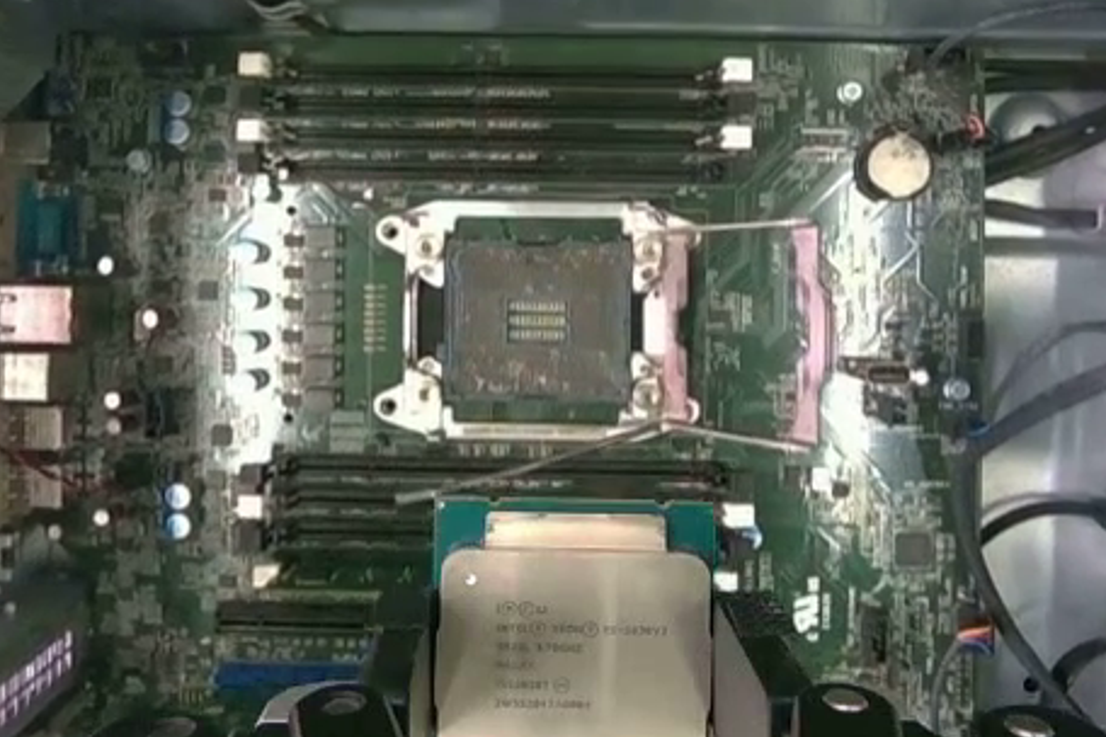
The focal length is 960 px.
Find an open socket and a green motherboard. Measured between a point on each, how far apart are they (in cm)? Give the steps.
Open socket: at (539, 318), depth: about 30.7 cm
Green motherboard: at (884, 444), depth: about 30.8 cm
Gap in the image plane: about 11.9 cm
Depth gap = 30.8 - 30.7 = 0.1 cm
Straight-line distance = sqrt(gap in the image plane^2 + depth gap^2) = sqrt(11.9^2 + 0.1^2) = 11.9 cm
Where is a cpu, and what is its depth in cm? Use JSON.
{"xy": [573, 667], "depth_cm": 14.7}
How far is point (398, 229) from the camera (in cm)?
30.8
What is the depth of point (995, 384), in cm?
32.1
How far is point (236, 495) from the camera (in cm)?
30.8
